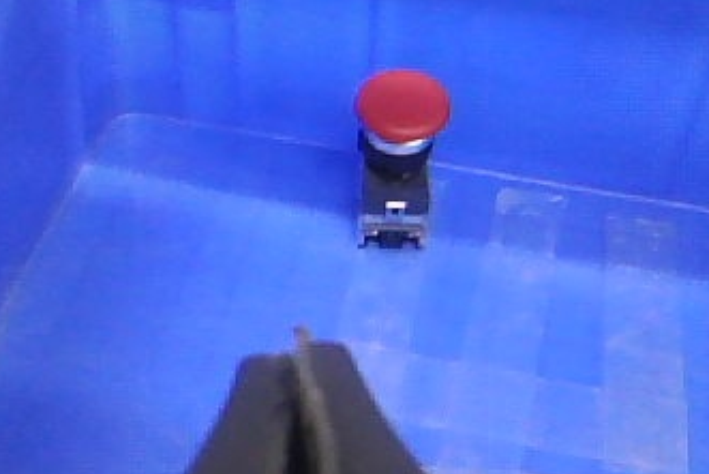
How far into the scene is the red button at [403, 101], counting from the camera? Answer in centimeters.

42.4

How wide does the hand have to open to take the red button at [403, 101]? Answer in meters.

0.038

